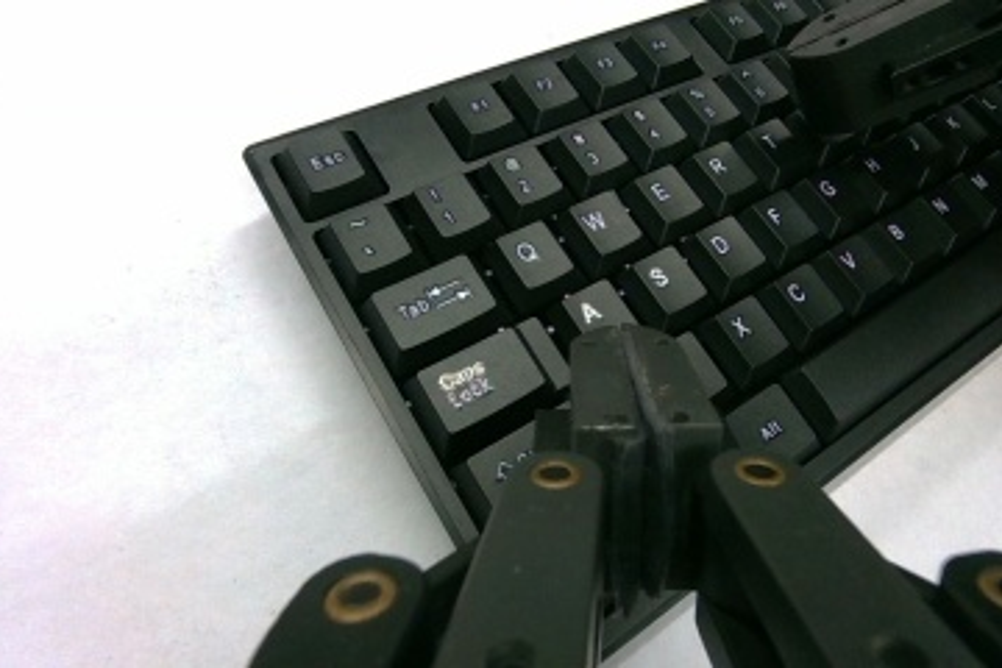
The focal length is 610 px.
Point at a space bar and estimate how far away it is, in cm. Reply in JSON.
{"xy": [839, 385], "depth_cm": 13.2}
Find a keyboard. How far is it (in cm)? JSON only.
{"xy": [605, 187], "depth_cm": 14.4}
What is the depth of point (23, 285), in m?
0.126
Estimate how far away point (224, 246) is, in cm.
13.9
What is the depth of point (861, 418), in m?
0.134
